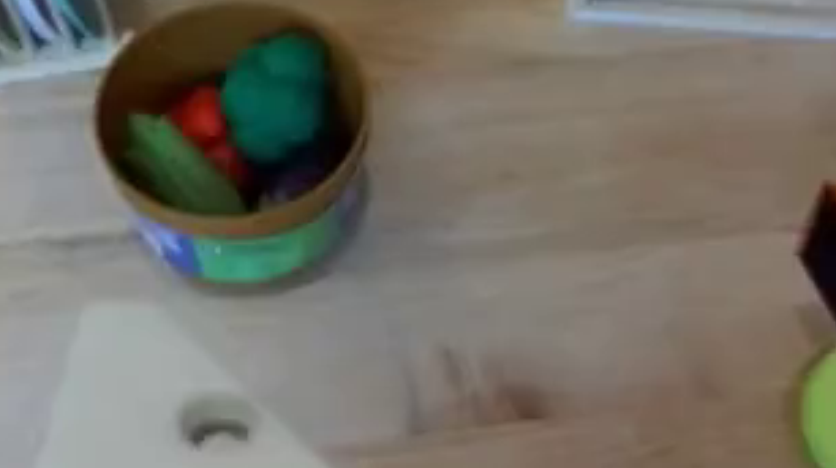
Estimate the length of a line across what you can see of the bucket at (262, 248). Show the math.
True size ≈ 15.2 cm
Edges: (232, 4), (232, 287)
Size in the image = 287 - 4 = 283 px
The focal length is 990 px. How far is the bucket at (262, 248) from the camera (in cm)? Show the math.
Depth = focal length × true size / size in the image = 990 × 15.2 / 283 = 53.2 cm
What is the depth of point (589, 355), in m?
0.53
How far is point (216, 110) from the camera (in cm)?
52.9
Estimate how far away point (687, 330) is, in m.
0.53
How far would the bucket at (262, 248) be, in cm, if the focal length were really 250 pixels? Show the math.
Depth = focal length × true size / size in the image = 250 × 15.2 / 283 = 13.4 cm
